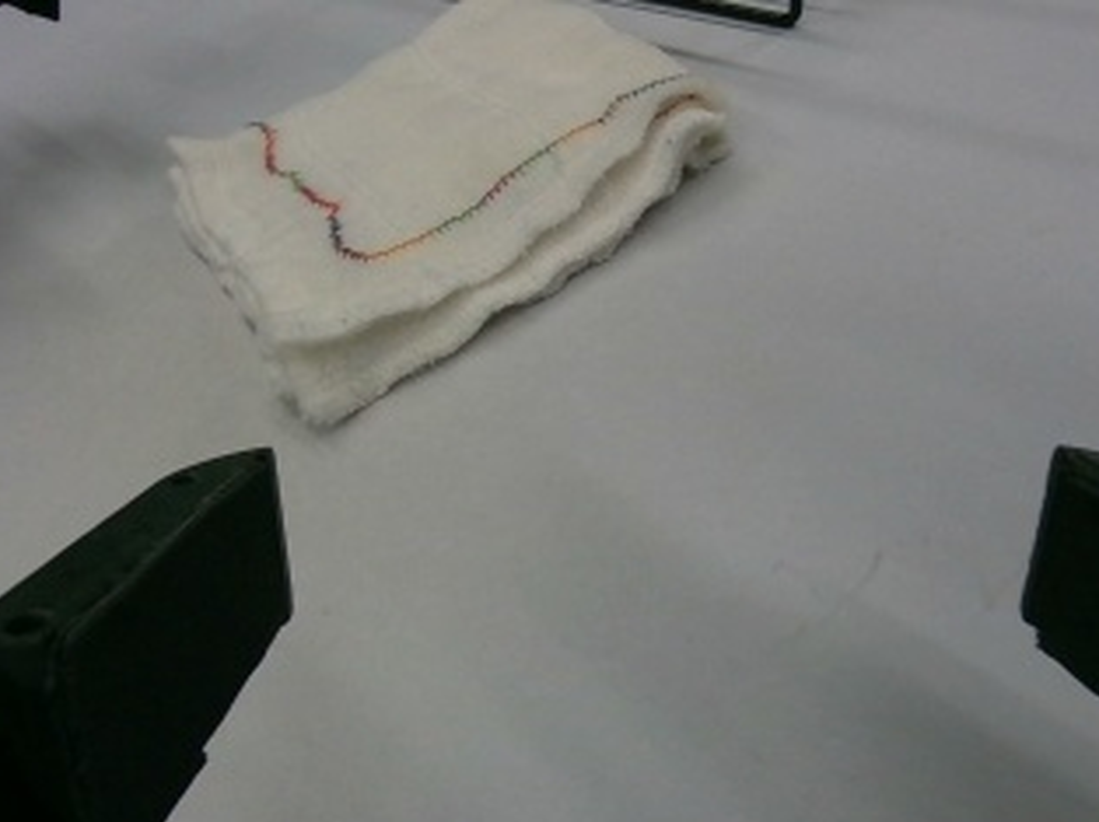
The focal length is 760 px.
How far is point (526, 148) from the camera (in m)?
0.211
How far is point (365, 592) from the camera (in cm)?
15.6
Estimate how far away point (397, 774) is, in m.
0.131
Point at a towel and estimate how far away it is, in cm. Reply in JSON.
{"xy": [397, 211], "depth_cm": 20.9}
